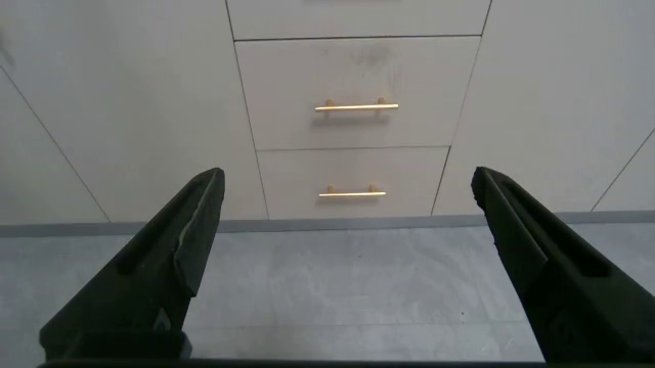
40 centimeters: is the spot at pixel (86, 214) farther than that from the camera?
yes
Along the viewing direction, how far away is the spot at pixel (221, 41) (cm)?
It's roughly 55.0 centimeters from the lens.
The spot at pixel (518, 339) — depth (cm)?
69.9 centimeters from the camera.
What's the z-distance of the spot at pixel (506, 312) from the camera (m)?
About 0.746 meters from the camera.
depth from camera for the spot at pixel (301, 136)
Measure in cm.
Somewhere near 69.5 centimeters.
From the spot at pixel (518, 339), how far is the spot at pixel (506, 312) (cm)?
I'd say 6.2 centimeters.
